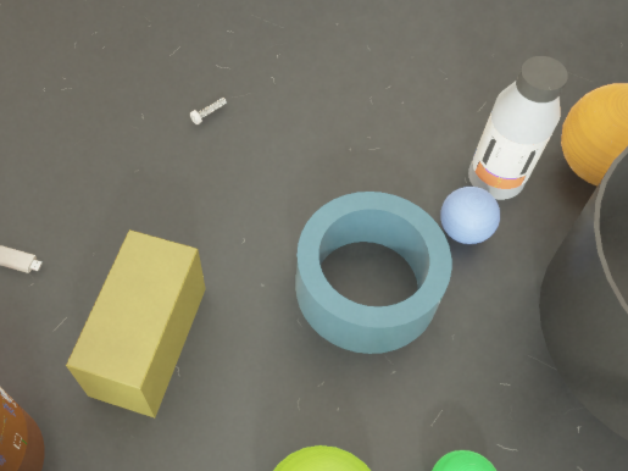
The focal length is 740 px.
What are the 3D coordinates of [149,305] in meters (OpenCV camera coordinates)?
(-0.106, 0.045, 0.469)

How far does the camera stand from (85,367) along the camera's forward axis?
0.447m

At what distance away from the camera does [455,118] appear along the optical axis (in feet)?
2.090

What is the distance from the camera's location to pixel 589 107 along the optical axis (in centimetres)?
56.7

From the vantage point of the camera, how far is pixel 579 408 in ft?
1.702

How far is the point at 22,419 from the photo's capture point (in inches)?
17.58

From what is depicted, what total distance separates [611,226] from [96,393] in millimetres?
402

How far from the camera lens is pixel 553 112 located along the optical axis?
0.520 m

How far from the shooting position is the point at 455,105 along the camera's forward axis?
25.37 inches

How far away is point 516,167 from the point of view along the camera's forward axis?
561 mm

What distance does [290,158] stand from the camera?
61.0 cm

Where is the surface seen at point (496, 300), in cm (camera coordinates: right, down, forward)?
(13.3, 4.8, 55.5)

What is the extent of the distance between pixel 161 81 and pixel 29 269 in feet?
0.679

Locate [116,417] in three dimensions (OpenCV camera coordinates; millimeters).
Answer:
(-135, 125, 497)
